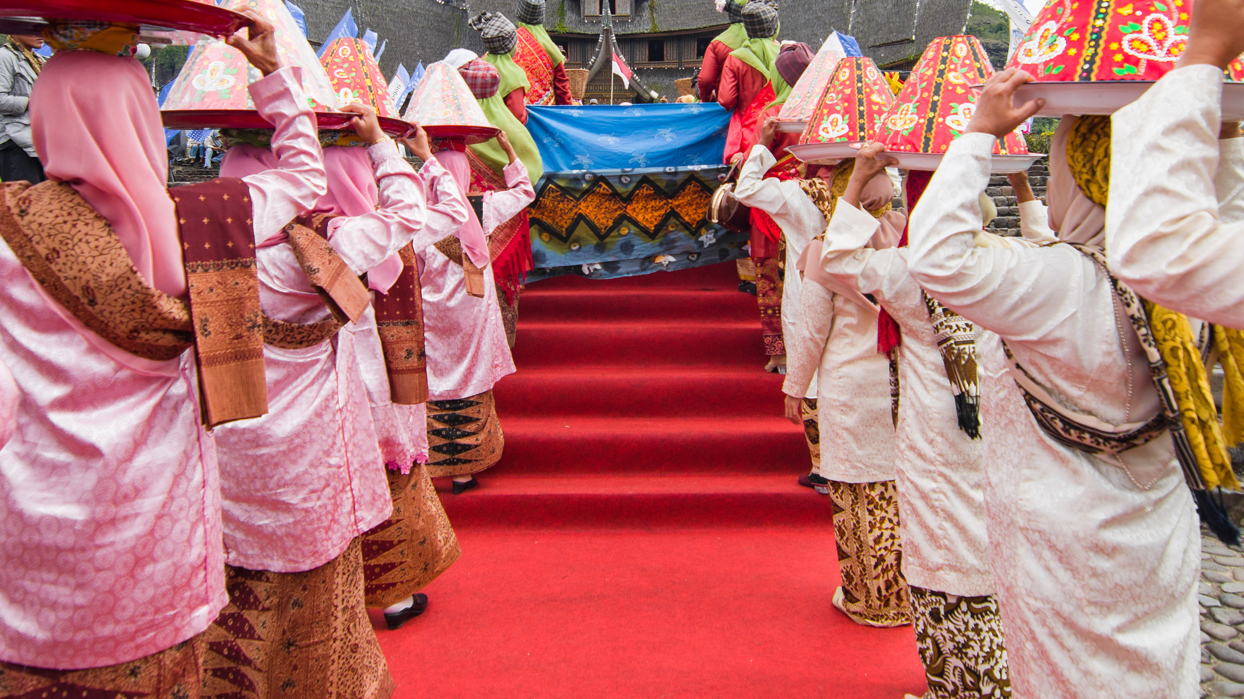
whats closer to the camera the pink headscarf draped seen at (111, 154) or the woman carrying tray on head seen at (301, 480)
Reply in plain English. Of the woman carrying tray on head seen at (301, 480) and the pink headscarf draped seen at (111, 154), the one nearer the lens is the pink headscarf draped.
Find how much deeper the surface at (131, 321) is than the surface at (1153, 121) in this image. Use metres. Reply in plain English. Depth-wise, the surface at (131, 321) exceeds the surface at (1153, 121) by 0.35 metres.
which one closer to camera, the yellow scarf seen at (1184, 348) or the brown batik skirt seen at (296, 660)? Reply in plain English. Of the brown batik skirt seen at (296, 660) and the yellow scarf seen at (1184, 348), the one nearer the lens is the yellow scarf.
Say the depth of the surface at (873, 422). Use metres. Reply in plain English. The surface at (873, 422) is at a depth of 2.91 metres.
